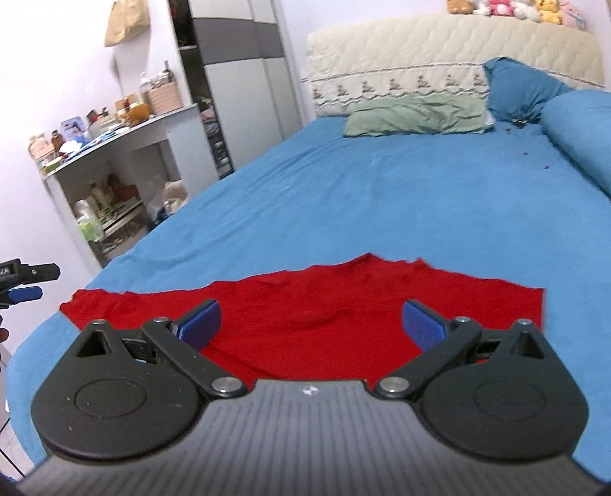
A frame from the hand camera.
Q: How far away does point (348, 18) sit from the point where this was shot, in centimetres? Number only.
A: 125
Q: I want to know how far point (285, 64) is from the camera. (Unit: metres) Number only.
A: 1.55
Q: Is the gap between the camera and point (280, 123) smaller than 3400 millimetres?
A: yep
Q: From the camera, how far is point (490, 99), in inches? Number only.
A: 41
